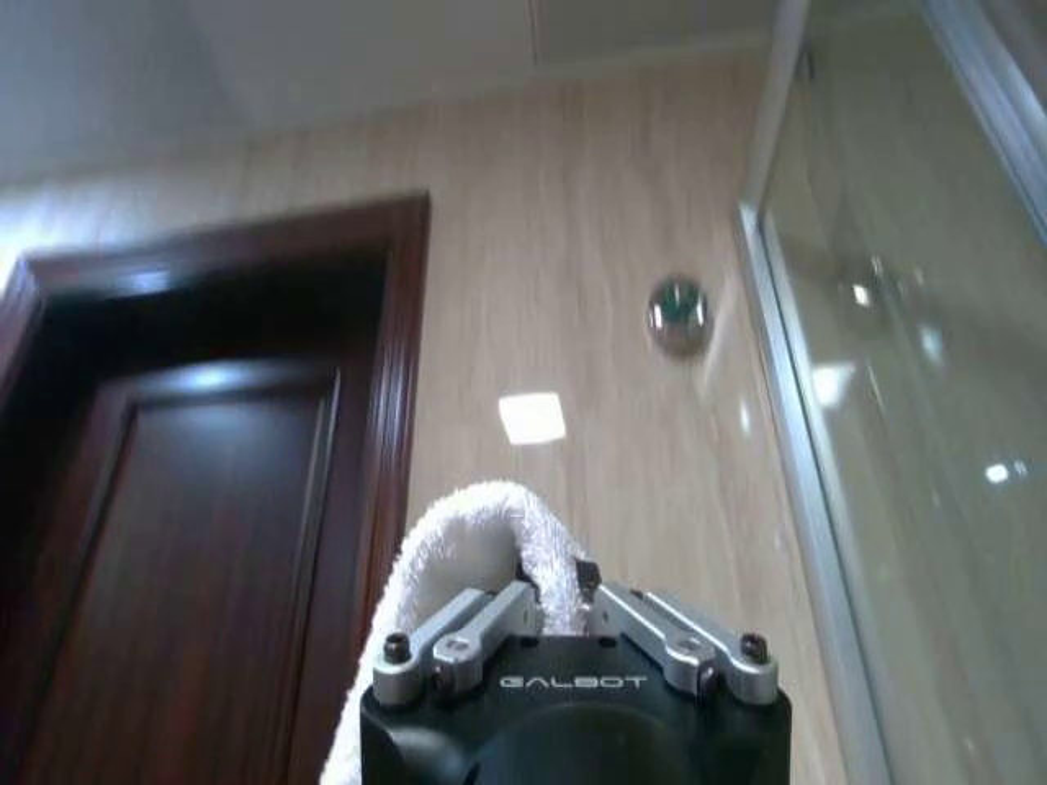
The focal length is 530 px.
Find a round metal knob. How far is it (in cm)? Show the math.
Position in the image: (678, 306)
Opposite edges: (648, 315), (710, 315)
Size in pixels = 710 - 648 = 62 px
Real size ~ 8.5 cm
Depth = focal length * real size / size in pixels = 530 * 8.5 / 62 = 72.7 cm
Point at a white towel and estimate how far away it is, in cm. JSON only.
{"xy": [514, 522], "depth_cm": 19.0}
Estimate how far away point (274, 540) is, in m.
0.829
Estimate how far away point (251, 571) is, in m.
0.817
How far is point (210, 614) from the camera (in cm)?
80.3
